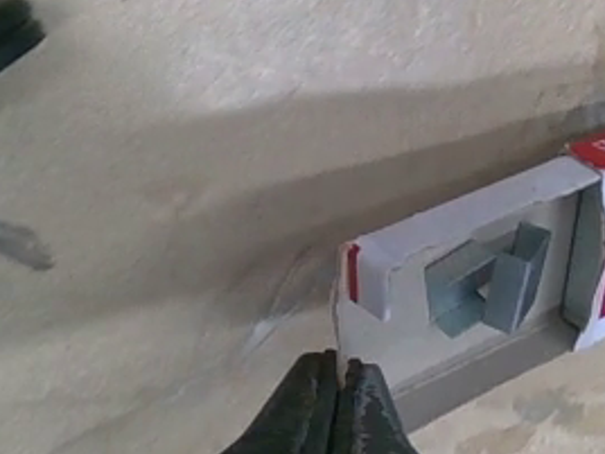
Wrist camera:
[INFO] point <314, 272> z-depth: 7.0 inches
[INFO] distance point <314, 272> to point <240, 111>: 1.4 inches
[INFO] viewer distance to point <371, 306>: 5.8 inches
